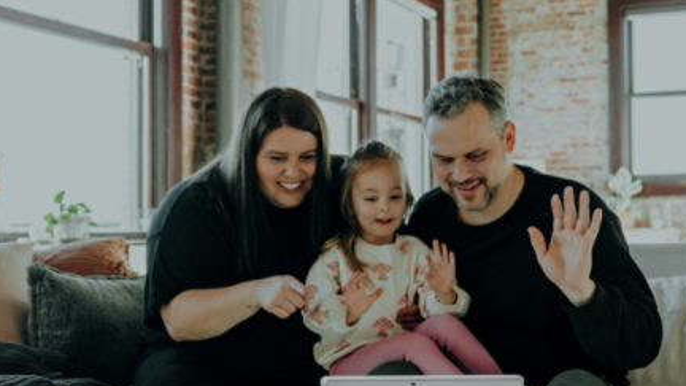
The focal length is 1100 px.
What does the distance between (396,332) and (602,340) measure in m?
0.56

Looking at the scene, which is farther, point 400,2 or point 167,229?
point 400,2

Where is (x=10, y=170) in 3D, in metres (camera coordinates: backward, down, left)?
(-4.75, -0.10, 1.45)

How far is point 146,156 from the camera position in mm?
5643

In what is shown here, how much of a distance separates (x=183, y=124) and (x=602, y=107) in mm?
4681

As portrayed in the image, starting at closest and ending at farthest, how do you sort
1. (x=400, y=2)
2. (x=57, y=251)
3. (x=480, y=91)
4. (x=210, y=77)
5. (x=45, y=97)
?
(x=480, y=91)
(x=57, y=251)
(x=45, y=97)
(x=210, y=77)
(x=400, y=2)

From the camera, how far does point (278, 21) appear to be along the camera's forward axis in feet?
18.3

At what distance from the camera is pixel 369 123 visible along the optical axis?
8.18 m

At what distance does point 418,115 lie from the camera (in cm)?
931

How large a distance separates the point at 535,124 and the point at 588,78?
0.59 metres

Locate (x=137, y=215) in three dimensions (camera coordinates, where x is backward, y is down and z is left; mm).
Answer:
(-5582, 112, 1048)

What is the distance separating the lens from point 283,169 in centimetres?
274

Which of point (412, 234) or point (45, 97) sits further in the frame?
point (45, 97)

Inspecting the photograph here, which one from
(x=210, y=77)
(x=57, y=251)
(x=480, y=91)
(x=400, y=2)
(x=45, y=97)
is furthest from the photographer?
(x=400, y=2)

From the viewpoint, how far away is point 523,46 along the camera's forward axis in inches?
375

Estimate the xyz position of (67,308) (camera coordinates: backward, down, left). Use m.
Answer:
(-2.90, 0.30, 0.73)

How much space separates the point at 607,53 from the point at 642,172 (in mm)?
1047

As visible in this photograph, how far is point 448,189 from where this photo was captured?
2696 mm

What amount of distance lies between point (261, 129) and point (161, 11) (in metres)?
3.16

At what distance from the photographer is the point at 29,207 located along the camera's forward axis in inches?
191

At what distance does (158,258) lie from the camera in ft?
8.82

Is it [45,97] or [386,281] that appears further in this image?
[45,97]

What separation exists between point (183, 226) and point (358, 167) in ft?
1.50
